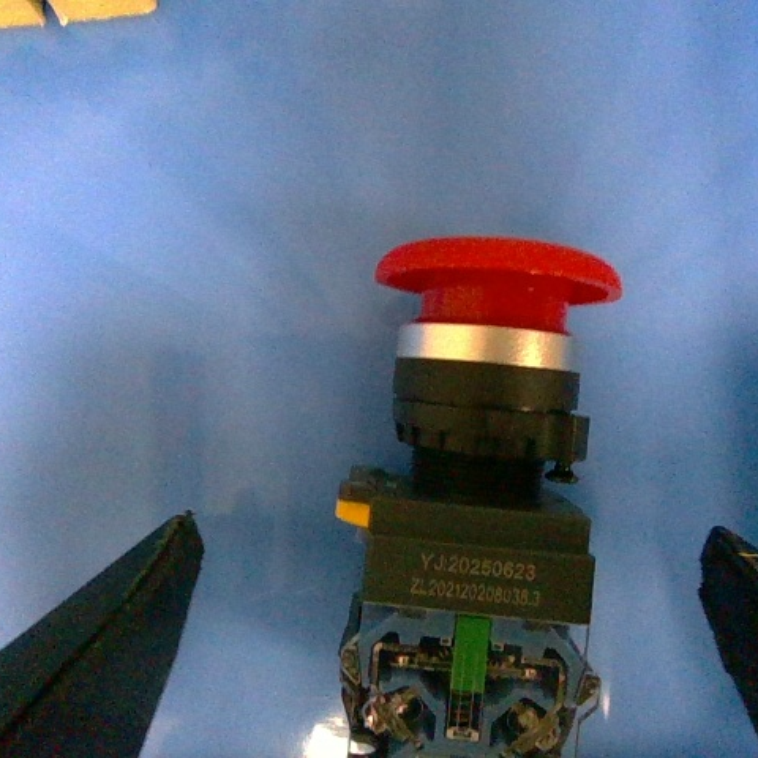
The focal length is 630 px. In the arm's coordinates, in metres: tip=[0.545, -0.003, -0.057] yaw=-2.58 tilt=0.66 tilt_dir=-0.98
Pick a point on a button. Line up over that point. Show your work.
Button: pixel (487, 506)
Going straight down, the gripper lands at: (438, 520)
Offset right in the image ≈ 0.005 m
Offset up in the image ≈ 0.003 m
Image right, in the arm's axes = (cos(yaw), sin(yaw)) = (cos(-2.58), sin(-2.58)) = (-0.846, -0.533)
Image up, in the arm's axes = (-sin(yaw), cos(yaw)) = (0.533, -0.846)
Move = offset right * image right + offset up * image up = 0.005 * (-0.846, -0.533) + 0.003 * (0.533, -0.846) = (-0.003, -0.005) m
New position = tip + move = (0.545, -0.003) + (-0.003, -0.005) = (0.542, -0.008) m
Length of the move = sqrt((-0.003)^2 + (-0.005)^2) = 0.006 m
Already lined up (within 0.02 m)? 0.006 < 0.02, so yes
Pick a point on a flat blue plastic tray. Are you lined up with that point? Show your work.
Flat blue plastic tray: pixel (114, 239)
Going straight down, the gripper lands at: (438, 520)
Offset right in the image ≈ -0.064 m
Offset up in the image ≈ 0.052 m
Image right, in the arm's axes = (cos(yaw), sin(yaw)) = (cos(-2.58), sin(-2.58)) = (-0.846, -0.533)
Image up, in the arm's axes = (-sin(yaw), cos(yaw)) = (0.533, -0.846)
Move = offset right * image right + offset up * image up = -0.064 * (-0.846, -0.533) + 0.052 * (0.533, -0.846) = (0.082, -0.010) m
New position = tip + move = (0.545, -0.003) + (0.082, -0.010) = (0.627, -0.013) m
Length of the move = sqrt(0.082^2 + (-0.010)^2) = 0.083 m
Lined up (within 0.02 m)? 0.083 >= 0.02, so no
